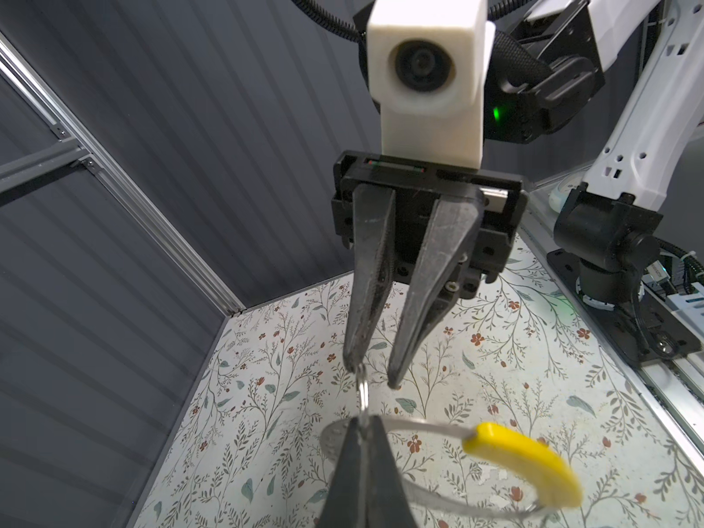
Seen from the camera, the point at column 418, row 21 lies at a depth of 8.6 centimetres.
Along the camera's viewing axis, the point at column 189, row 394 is 64.9 centimetres out.
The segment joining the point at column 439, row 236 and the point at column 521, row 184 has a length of 5.1 centimetres.
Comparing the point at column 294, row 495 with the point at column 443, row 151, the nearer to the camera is the point at column 443, row 151.
